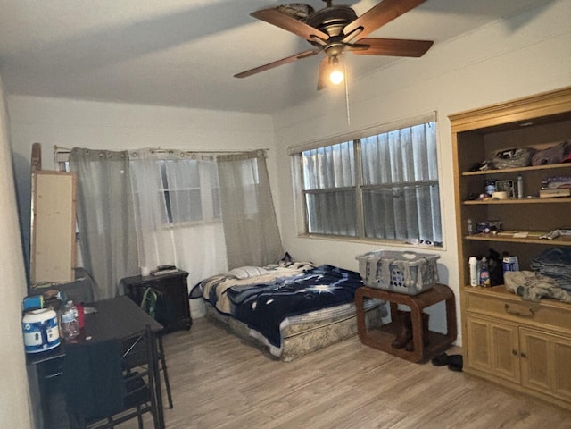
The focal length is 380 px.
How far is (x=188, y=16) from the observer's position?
2322 mm

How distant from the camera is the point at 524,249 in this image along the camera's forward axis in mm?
2869

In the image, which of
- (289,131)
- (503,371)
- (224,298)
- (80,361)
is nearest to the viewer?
(80,361)

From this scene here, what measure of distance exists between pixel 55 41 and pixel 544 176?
11.4 ft

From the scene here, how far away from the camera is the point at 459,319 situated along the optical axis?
130 inches

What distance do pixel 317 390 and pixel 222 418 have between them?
70 cm

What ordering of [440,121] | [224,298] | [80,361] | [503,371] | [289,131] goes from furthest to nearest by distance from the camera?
[289,131], [224,298], [440,121], [503,371], [80,361]

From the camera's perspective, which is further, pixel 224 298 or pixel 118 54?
pixel 224 298

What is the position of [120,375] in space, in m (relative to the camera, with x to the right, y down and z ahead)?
(-0.82, 0.80, 1.90)

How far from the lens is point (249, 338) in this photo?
3766 millimetres

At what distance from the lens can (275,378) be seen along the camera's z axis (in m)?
3.02

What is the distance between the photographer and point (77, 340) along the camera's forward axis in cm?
204

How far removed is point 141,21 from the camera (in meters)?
2.35

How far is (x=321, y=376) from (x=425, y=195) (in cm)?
191

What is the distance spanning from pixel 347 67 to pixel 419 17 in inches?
41.4

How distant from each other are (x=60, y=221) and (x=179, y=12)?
167cm

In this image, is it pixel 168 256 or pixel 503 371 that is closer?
pixel 503 371

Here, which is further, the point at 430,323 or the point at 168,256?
the point at 168,256

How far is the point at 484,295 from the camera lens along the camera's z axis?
263 centimetres

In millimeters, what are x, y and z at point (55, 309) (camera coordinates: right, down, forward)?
(-1321, 546, 2189)

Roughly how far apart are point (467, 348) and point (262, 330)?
65.0 inches

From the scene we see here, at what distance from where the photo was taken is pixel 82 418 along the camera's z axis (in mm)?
1898

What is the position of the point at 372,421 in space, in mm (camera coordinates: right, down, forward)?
(541, 1285, 2369)
